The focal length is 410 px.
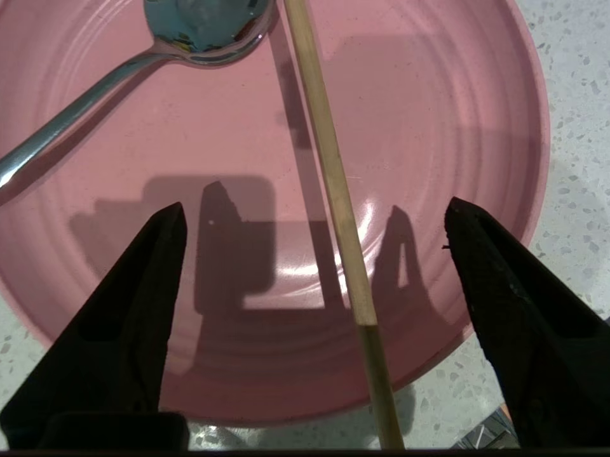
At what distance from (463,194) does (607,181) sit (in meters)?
0.06

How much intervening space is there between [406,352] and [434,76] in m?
0.10

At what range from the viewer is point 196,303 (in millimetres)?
156

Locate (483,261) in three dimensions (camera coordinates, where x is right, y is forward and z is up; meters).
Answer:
(0.041, 0.098, -0.008)

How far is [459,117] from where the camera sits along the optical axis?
6.35 inches

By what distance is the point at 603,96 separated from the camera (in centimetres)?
17.1

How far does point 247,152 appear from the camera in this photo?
0.537ft

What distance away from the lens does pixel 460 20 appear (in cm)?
15.7

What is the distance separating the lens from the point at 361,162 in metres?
0.16

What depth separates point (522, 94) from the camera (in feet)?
0.48

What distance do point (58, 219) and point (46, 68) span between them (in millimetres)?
59

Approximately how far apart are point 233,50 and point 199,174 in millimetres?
49

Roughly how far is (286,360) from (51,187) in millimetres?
110

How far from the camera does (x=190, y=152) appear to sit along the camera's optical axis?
0.532 ft

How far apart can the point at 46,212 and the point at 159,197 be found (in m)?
0.04

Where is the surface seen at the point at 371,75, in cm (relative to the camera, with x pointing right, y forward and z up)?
(2.6, 16.5, 6.0)

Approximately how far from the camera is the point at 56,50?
6.12 inches

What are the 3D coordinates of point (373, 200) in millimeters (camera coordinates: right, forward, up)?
(26, 162, 11)
